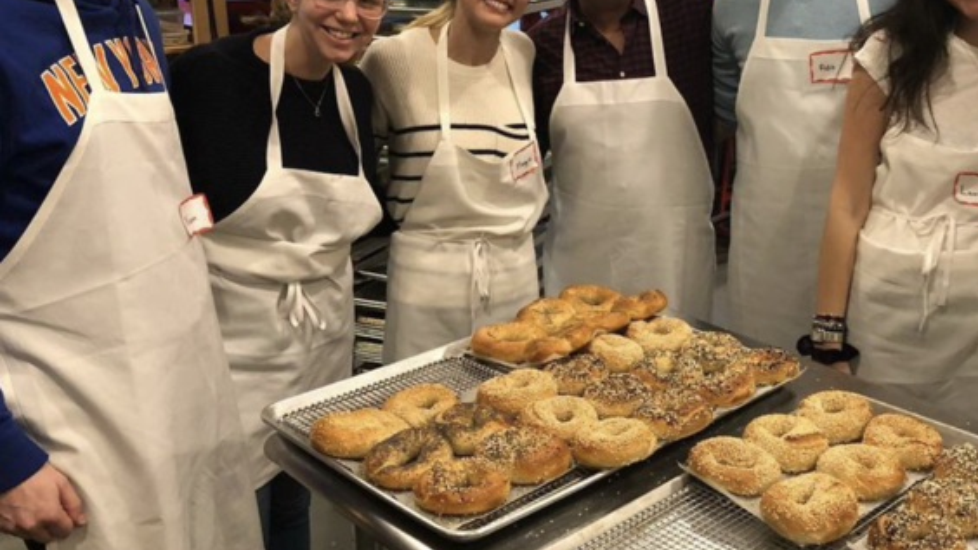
the apron waist tie near (935,264) distance to camera: 2.0 m
